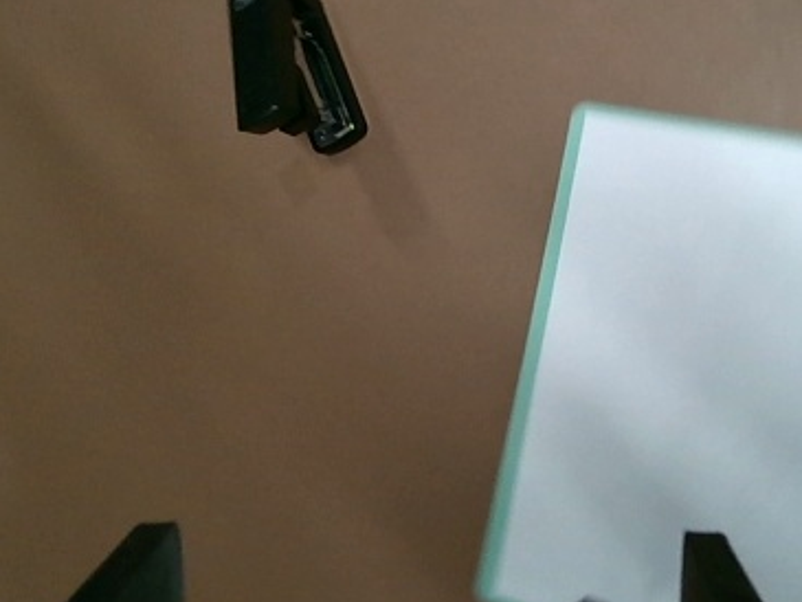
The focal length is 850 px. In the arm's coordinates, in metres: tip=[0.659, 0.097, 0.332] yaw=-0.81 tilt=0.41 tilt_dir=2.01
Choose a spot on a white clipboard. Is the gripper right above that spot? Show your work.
White clipboard: at (750, 297)
Going straight down, the gripper lands at: (700, 351)
Error right in the image ≈ 0.027 m
Error up in the image ≈ 0.030 m
Image right, in the arm's axes = (cos(yaw), sin(yaw)) = (cos(-0.81), sin(-0.81)) = (0.689, -0.724)
Image up, in the arm's axes = (-sin(yaw), cos(yaw)) = (0.724, 0.689)
Move = error right * image right + error up * image up = 0.027 * (0.689, -0.724) + 0.030 * (0.724, 0.689) = (0.040, 0.001) m
Goal = tip + move = (0.659, 0.097) + (0.040, 0.001) = (0.699, 0.098) m
Distance to move = sqrt(0.040^2 + 0.001^2) = 0.040 m
Lined up (within 0.02 m)? 0.040 >= 0.02, so no
